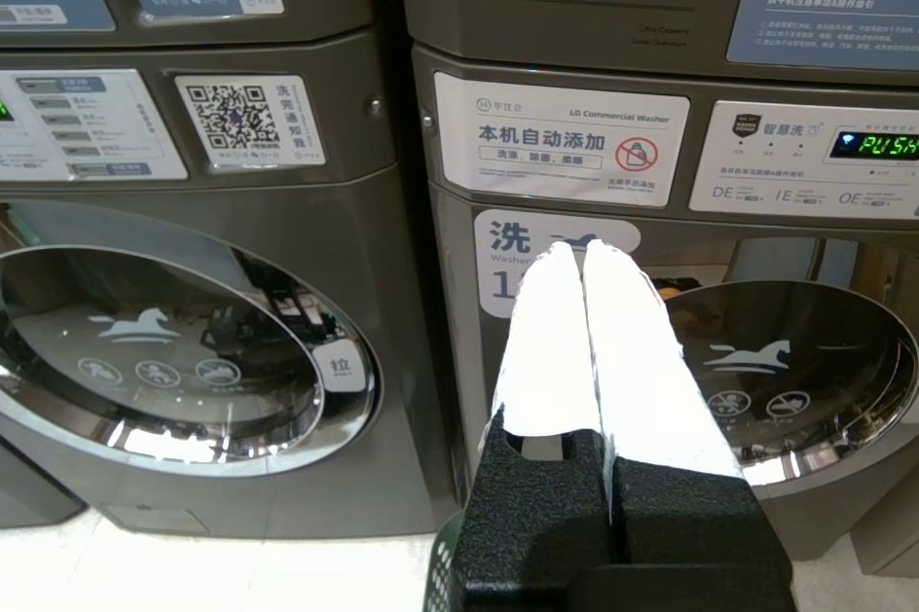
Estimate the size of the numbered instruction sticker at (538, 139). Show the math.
Actual size: about 18.9 cm
Opposite edges: (440, 130), (677, 153)
Size in the image = sqrt((677 - 440)^2 + (153 - 130)^2) = 238 px
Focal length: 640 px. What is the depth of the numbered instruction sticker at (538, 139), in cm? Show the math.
Distance from the camera = focal length * actual size / size in the image = 640 * 18.9 / 238 = 50.8 cm
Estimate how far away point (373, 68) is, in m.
0.516
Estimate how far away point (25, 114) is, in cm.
50.1
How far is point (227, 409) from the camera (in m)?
0.866
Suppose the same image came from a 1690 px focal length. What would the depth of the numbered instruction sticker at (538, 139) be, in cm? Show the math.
Distance from the camera = focal length * actual size / size in the image = 1690 * 18.9 / 238 = 134.2 cm
